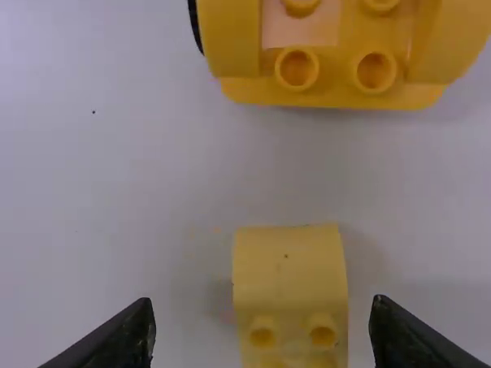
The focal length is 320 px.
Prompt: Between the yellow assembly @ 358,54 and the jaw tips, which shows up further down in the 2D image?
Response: the jaw tips

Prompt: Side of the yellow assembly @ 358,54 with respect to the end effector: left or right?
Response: right

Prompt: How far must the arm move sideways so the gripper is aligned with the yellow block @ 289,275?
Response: 0.007 m right

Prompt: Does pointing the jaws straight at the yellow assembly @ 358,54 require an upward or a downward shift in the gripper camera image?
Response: up

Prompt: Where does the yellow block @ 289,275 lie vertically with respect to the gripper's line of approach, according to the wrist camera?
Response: 0.018 m up

